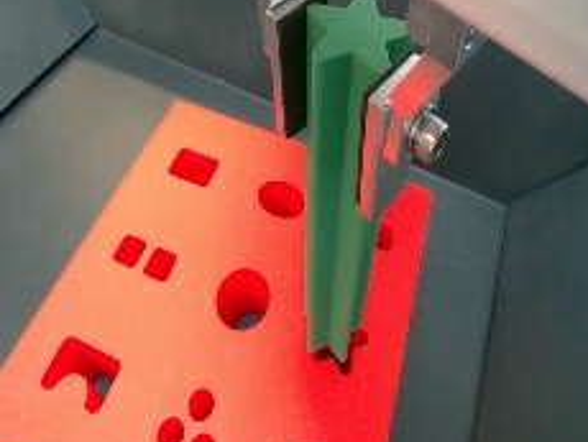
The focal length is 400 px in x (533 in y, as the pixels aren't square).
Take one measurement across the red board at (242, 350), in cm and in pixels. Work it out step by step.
Real span ~ 22.8 cm
Edge pixels: (56, 281), (392, 406)
Span in the image = sqrt((392 - 56)**2 + (406 - 281)**2) = 358 px
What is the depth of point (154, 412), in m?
0.230
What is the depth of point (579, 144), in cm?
32.2
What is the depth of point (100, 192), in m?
0.363
